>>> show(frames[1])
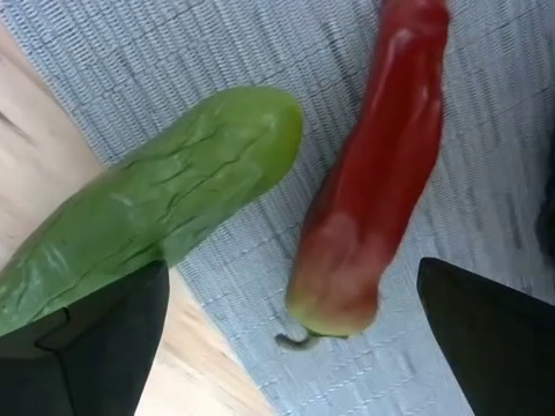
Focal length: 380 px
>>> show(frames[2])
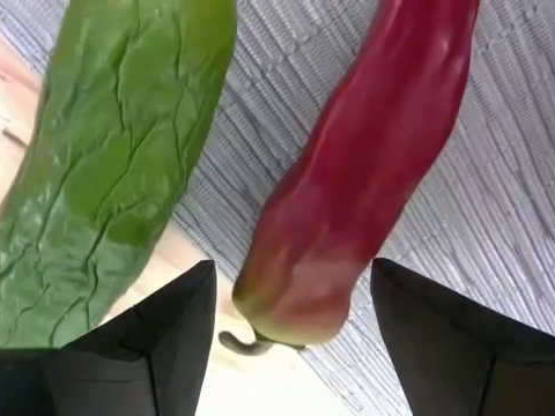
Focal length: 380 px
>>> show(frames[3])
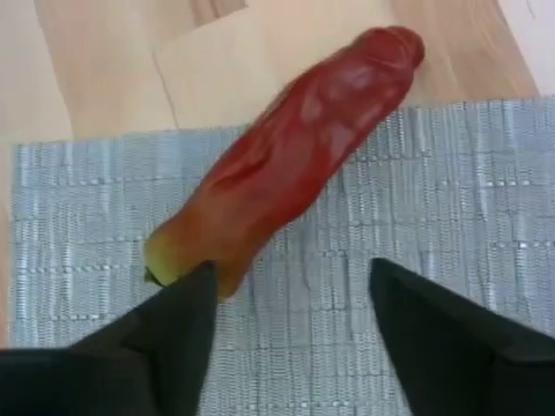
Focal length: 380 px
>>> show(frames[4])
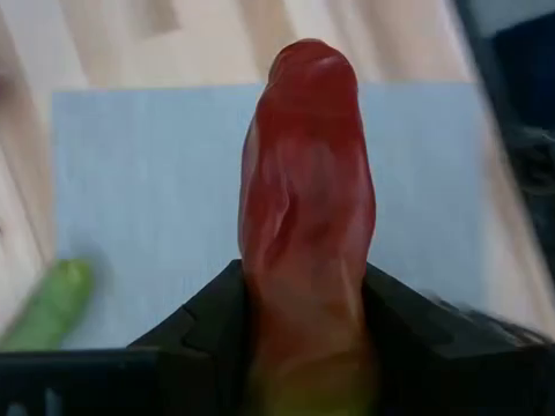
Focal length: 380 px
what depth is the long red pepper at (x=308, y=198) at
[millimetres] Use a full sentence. The image puts the long red pepper at (x=308, y=198) at a depth of 86 millimeters.
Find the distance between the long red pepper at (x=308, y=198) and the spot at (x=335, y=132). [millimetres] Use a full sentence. The estimated distance from the spot at (x=335, y=132) to the long red pepper at (x=308, y=198) is 18 millimeters.
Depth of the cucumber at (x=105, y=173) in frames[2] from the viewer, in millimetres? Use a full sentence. Seen from the camera, the cucumber at (x=105, y=173) in frames[2] lies at a depth of 86 millimeters.
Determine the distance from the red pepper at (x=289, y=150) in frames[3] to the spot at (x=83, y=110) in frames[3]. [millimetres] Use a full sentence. As the crow flies, the red pepper at (x=289, y=150) in frames[3] to the spot at (x=83, y=110) in frames[3] is 97 millimeters.
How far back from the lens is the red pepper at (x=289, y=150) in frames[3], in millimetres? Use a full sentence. The image puts the red pepper at (x=289, y=150) in frames[3] at a depth of 117 millimeters.
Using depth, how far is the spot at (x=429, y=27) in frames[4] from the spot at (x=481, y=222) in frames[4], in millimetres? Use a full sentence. Between the spot at (x=429, y=27) in frames[4] and the spot at (x=481, y=222) in frames[4], the distance is 178 millimeters.
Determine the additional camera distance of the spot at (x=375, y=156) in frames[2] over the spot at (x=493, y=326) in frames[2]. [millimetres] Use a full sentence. Relative to the spot at (x=493, y=326) in frames[2], the spot at (x=375, y=156) in frames[2] is further back by 29 millimeters.
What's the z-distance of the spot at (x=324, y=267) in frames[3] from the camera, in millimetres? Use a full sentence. Relative to the camera, the spot at (x=324, y=267) in frames[3] sits at a depth of 142 millimeters.
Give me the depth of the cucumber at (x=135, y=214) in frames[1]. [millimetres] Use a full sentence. The distance between the camera and the cucumber at (x=135, y=214) in frames[1] comes out to 105 millimeters.
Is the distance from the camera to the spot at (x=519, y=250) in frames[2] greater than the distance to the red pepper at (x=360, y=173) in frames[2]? Yes
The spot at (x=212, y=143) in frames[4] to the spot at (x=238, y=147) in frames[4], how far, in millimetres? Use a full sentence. The estimated distance from the spot at (x=238, y=147) in frames[4] to the spot at (x=212, y=143) in frames[4] is 22 millimeters.
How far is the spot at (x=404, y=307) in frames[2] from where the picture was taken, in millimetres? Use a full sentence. Measured from the camera, the spot at (x=404, y=307) in frames[2] is 87 millimeters away.
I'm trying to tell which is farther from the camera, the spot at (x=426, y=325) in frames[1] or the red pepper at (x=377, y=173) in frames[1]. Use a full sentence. Between the red pepper at (x=377, y=173) in frames[1] and the spot at (x=426, y=325) in frames[1], the one that lies farther from the camera is the spot at (x=426, y=325) in frames[1].
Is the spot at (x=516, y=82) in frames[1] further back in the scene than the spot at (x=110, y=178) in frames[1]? Yes
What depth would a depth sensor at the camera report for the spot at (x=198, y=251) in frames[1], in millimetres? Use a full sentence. From the lens, the spot at (x=198, y=251) in frames[1] is about 150 millimeters away.
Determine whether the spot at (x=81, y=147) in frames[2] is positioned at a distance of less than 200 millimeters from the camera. Yes
